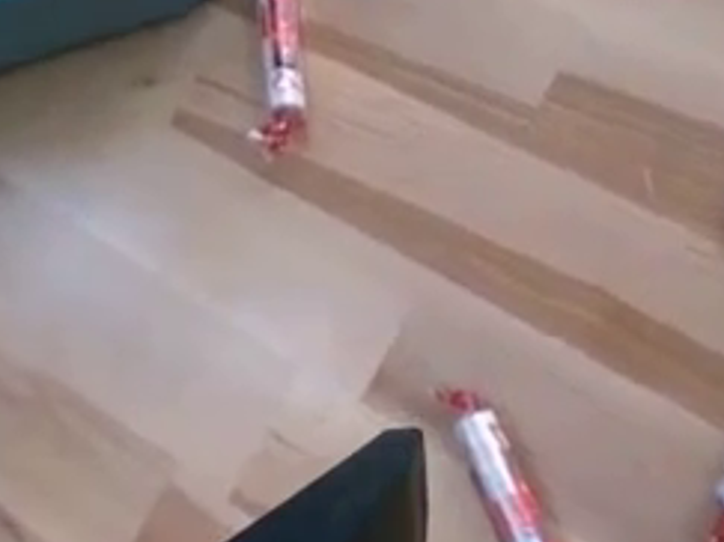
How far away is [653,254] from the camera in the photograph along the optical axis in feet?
0.851

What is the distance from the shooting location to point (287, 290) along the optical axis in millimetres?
308

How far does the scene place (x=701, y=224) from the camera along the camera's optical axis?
25.5 cm

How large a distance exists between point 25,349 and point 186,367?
0.211ft

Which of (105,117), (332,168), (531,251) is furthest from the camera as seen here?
(105,117)

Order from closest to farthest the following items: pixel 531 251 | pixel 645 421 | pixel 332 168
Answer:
1. pixel 645 421
2. pixel 531 251
3. pixel 332 168

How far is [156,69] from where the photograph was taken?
35.2cm

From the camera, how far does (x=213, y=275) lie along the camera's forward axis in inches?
12.68

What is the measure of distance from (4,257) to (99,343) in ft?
0.178

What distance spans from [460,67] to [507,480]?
0.127 m

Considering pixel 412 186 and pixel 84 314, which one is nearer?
pixel 412 186

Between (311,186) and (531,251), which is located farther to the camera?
(311,186)

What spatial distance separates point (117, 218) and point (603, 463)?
18.4 centimetres

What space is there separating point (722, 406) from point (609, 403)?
31 millimetres

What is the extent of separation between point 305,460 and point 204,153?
10.9 cm

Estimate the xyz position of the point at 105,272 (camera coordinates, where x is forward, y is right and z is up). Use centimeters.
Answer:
(34.1, -8.3, -0.1)

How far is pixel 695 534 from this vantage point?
237 millimetres

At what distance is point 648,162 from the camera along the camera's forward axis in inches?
10.48

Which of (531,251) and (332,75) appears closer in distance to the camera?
(531,251)

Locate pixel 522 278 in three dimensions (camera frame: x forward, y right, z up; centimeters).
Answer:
(27.5, 4.7, -0.2)

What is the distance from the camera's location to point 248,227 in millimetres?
320

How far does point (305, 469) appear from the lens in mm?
291

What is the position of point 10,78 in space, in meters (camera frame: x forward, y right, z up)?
(0.380, -0.124, 0.069)
